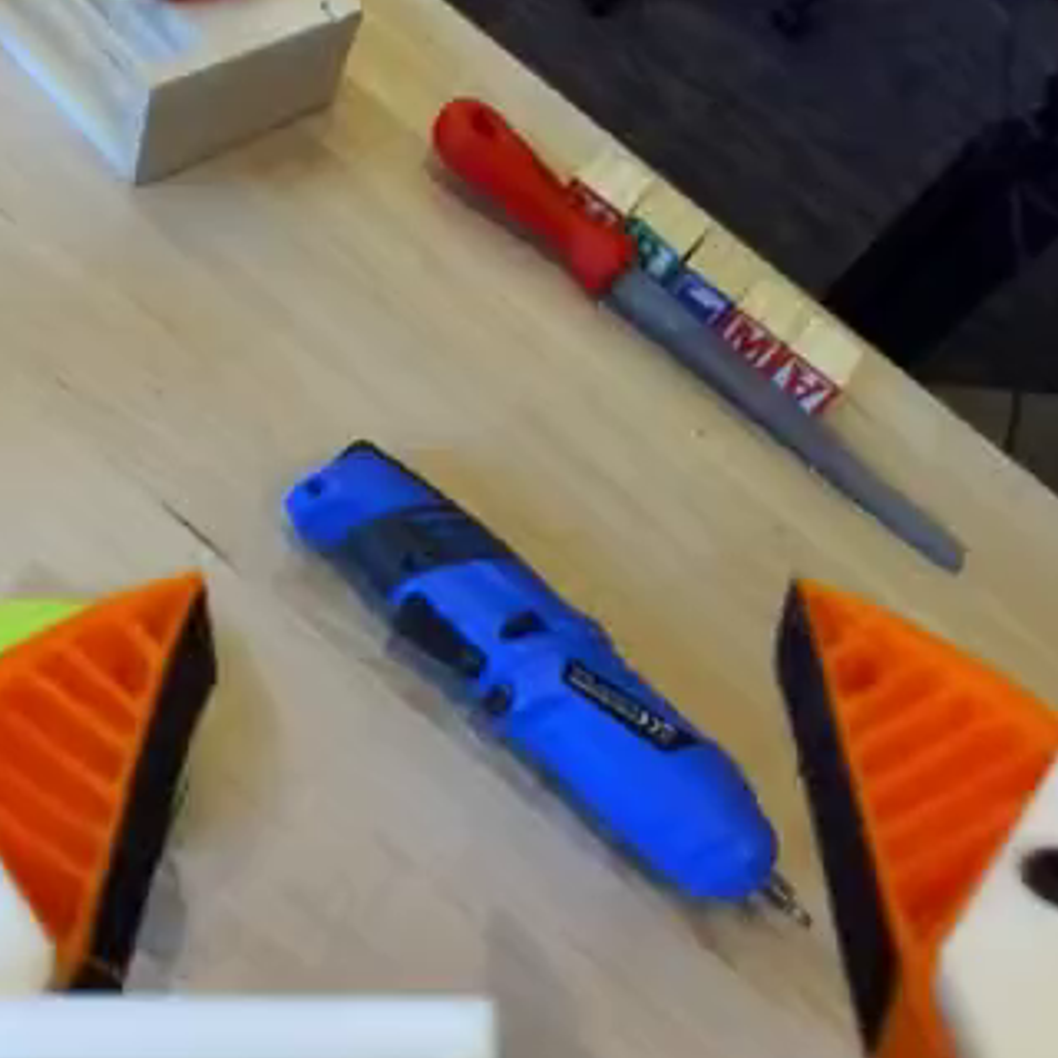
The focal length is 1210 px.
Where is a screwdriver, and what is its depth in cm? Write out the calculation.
Position in the image: (537, 672)
Edge pixels: (320, 467), (778, 902)
Apparent size = sqrt((778 - 320)^2 + (902 - 467)^2) = 632 px
Real size: about 22.6 cm
Depth = focal length * real size / apparent size = 1210 * 22.6 / 632 = 43.3 cm
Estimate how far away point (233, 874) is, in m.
0.373
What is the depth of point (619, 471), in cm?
50.4
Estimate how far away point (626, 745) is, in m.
0.394
